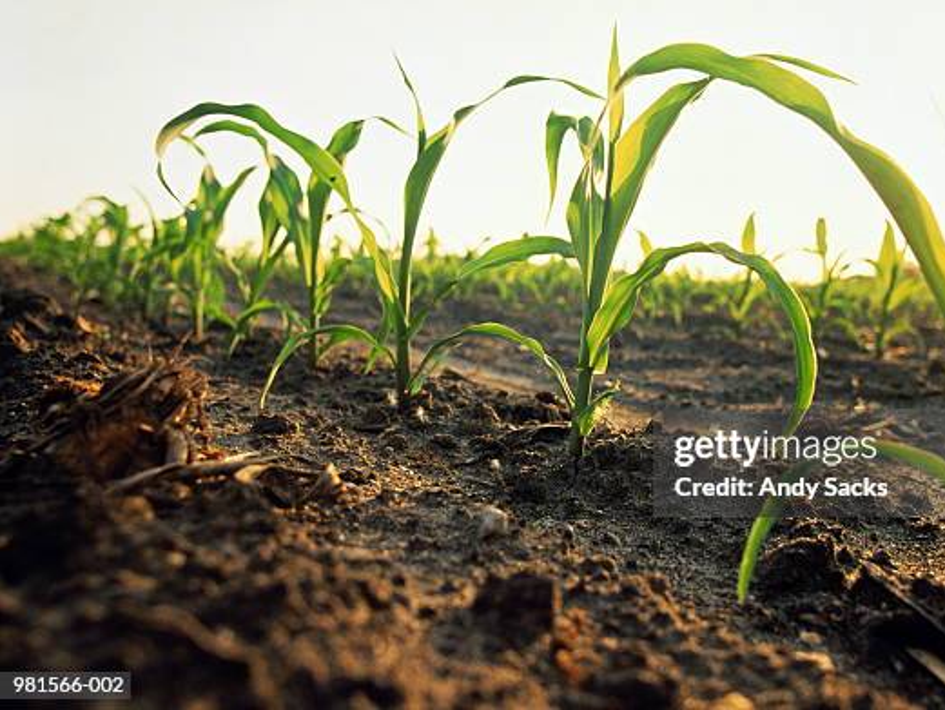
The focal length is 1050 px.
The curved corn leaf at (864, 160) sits 47.1cm from the camera.
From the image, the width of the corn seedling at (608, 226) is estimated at 19.4cm.
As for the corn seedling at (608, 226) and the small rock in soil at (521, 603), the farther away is the corn seedling.
